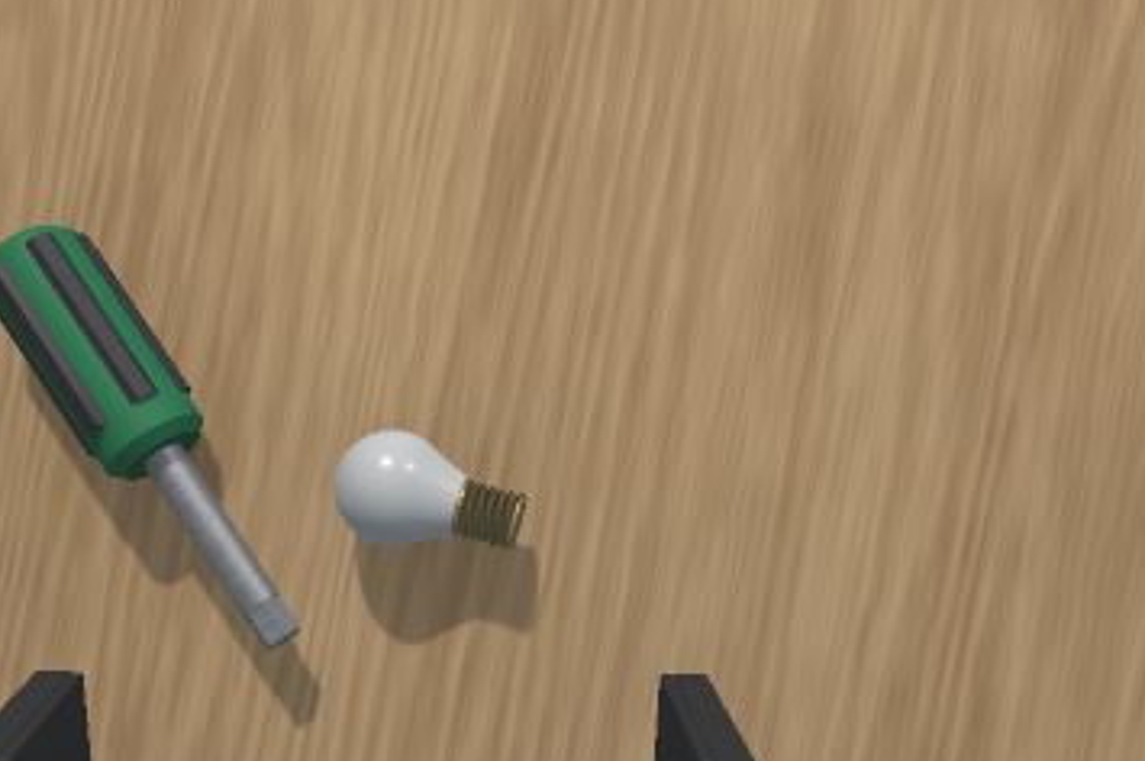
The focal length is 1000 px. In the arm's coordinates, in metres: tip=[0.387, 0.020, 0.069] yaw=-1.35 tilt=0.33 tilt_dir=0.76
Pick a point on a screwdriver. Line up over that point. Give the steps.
Screwdriver: at (120, 395)
Spot straight below the gripper: (487, 632)
Offset right in the picture ≈ -0.082 m
Offset up in the picture ≈ 0.055 m
Picture right, in the arm's axes = (cos(yaw), sin(yaw)) = (cos(-1.35), sin(-1.35)) = (0.219, -0.976)
Picture up, in the arm's axes = (-sin(yaw), cos(yaw)) = (0.976, 0.219)
Move = offset right * picture right + offset up * picture up = -0.082 * (0.219, -0.976) + 0.055 * (0.976, 0.219) = (0.036, 0.092) m
Target = tip + move = (0.387, 0.020) + (0.036, 0.092) = (0.423, 0.112) m
Length of the move = sqrt(0.036^2 + 0.092^2) = 0.099 m
Lined up already (within 0.02 m)? 0.099 >= 0.02, so no
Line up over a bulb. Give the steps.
Bulb: at (420, 494)
Spot straight below the gripper: (487, 632)
Offset right in the picture ≈ -0.012 m
Offset up in the picture ≈ 0.032 m
Picture right, in the arm's axes = (cos(yaw), sin(yaw)) = (cos(-1.35), sin(-1.35)) = (0.219, -0.976)
Picture up, in the arm's axes = (-sin(yaw), cos(yaw)) = (0.976, 0.219)
Move = offset right * picture right + offset up * picture up = -0.012 * (0.219, -0.976) + 0.032 * (0.976, 0.219) = (0.029, 0.019) m
Target = tip + move = (0.387, 0.020) + (0.029, 0.019) = (0.416, 0.039) m
Length of the move = sqrt(0.029^2 + 0.019^2) = 0.035 m
Lined up already (within 0.02 m)? 0.035 >= 0.02, so no
